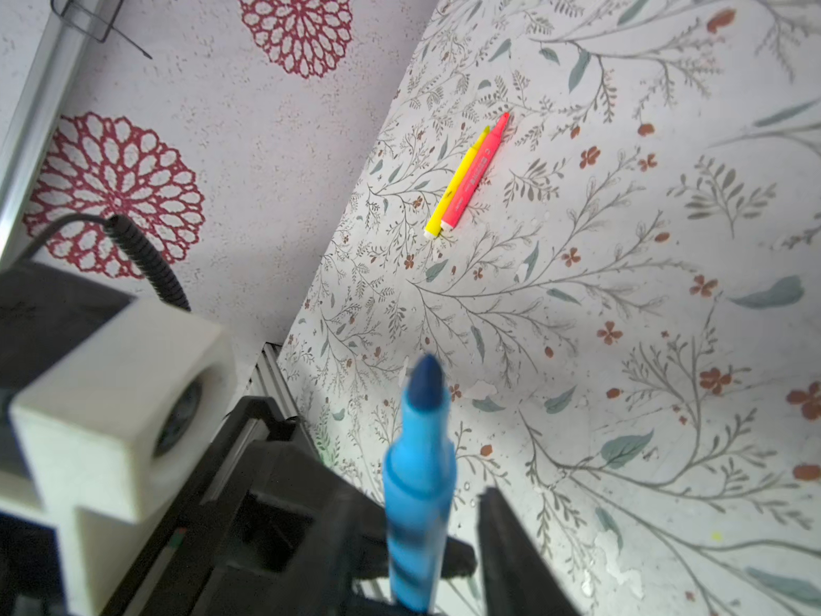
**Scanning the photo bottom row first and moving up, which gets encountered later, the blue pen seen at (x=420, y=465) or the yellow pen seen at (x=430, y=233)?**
The yellow pen

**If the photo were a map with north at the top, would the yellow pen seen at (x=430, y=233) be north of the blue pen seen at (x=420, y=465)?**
Yes

